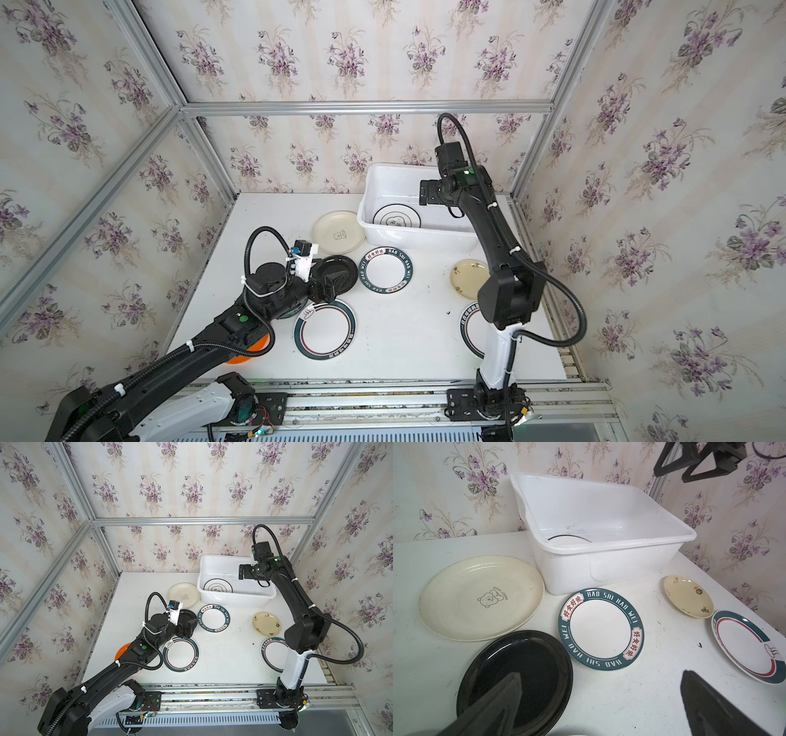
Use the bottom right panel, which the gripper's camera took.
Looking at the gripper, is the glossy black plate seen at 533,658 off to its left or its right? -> left
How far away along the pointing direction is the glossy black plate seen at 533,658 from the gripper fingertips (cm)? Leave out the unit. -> 14
